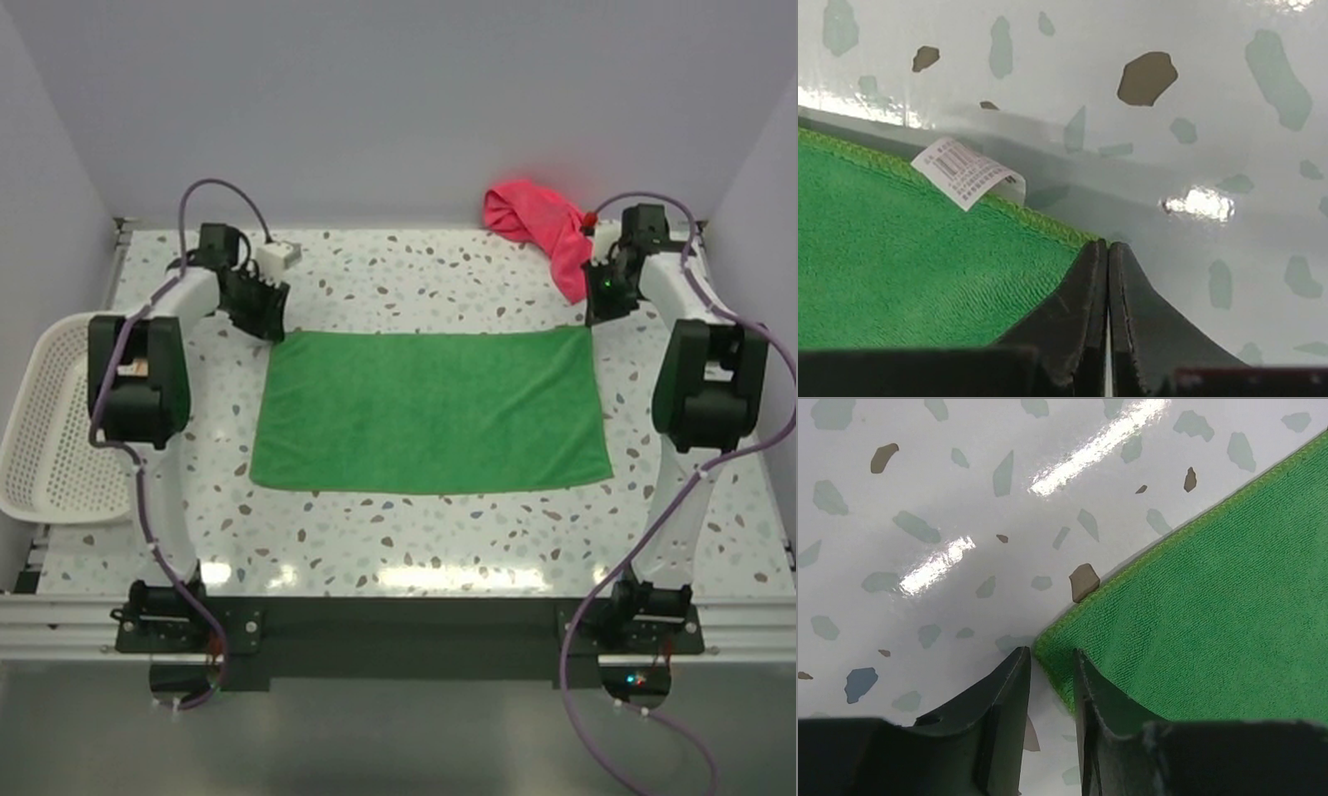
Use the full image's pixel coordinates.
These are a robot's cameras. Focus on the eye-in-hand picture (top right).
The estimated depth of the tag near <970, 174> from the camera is 17 cm.
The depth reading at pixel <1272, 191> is 17 cm.
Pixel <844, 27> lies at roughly 17 cm from the camera.
